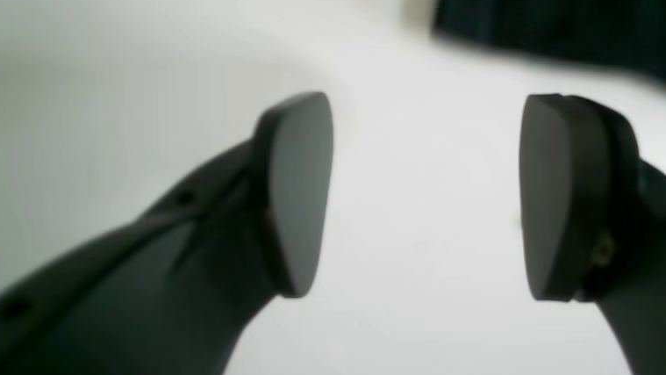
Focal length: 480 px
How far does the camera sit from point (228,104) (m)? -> 0.151
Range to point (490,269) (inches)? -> 6.1
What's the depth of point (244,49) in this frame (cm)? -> 15.0
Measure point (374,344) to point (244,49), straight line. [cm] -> 10.1
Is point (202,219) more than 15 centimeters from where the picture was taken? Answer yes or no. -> No
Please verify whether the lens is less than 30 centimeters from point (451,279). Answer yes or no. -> Yes
